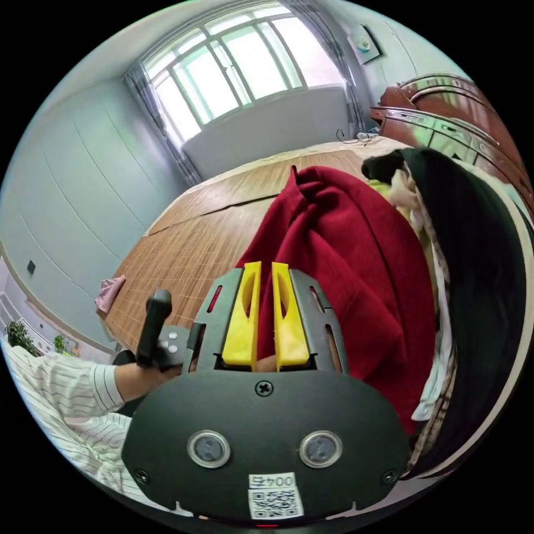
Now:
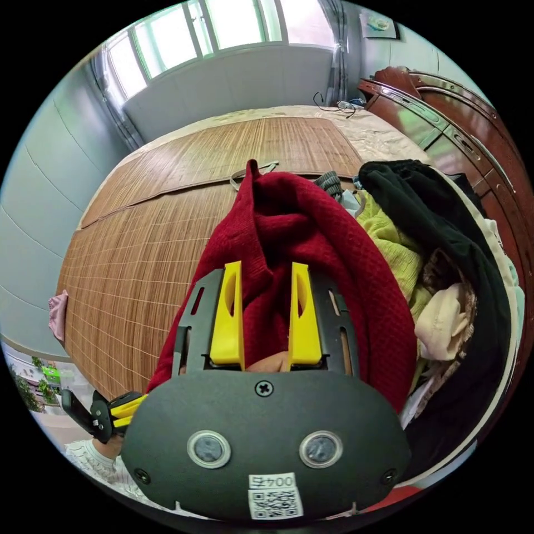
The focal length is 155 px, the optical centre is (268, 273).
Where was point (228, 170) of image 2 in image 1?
[278, 189]
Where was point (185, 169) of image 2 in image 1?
[246, 191]
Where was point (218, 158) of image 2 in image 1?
[269, 184]
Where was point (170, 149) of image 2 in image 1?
[230, 182]
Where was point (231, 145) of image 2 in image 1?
[278, 176]
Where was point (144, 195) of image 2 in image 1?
[213, 208]
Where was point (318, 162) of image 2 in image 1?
hidden
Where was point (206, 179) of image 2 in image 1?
[262, 195]
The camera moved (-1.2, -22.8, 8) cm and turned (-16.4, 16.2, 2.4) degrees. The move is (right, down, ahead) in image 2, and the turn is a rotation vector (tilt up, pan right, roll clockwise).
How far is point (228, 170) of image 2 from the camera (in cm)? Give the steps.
Match in image 1: (278, 189)
Lens distortion: too large to triangulate
Depth ~ 45.5 cm
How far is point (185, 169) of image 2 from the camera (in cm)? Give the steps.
Match in image 1: (246, 191)
Lens distortion: too large to triangulate
Depth ~ 50.4 cm
